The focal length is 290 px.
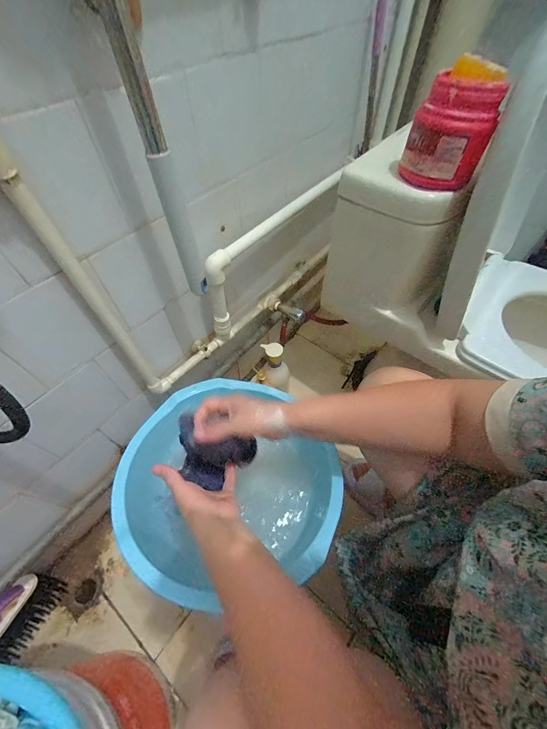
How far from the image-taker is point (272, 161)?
0.912 m

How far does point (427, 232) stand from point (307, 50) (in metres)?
0.544

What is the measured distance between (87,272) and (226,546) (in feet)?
1.260

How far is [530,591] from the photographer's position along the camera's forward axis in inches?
8.43

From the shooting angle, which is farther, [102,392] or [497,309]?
[497,309]

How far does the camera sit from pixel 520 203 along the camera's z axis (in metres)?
0.727

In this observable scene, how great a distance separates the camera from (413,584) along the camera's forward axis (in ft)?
1.232

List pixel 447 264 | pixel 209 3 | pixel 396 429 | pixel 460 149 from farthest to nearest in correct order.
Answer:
pixel 209 3, pixel 447 264, pixel 460 149, pixel 396 429

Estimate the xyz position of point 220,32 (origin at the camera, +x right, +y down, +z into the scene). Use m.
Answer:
(-0.117, -0.735, 0.652)

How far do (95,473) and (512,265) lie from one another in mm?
1036

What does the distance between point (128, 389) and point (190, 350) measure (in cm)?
15.6

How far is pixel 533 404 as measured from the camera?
0.839 ft

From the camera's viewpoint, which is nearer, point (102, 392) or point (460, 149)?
point (460, 149)

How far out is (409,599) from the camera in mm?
368

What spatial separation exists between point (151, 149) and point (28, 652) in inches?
37.39

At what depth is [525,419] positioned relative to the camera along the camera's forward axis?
0.833 feet

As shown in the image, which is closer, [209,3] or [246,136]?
[209,3]

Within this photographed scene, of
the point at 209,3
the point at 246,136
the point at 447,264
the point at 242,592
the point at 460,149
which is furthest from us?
the point at 246,136

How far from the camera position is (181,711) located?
0.562m

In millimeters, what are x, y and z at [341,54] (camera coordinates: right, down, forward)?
(144, -650, 618)

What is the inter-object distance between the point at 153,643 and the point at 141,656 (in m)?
0.027

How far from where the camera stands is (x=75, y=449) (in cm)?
56.9

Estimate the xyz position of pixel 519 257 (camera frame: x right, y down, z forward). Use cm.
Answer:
(81.9, -35.8, 98.1)
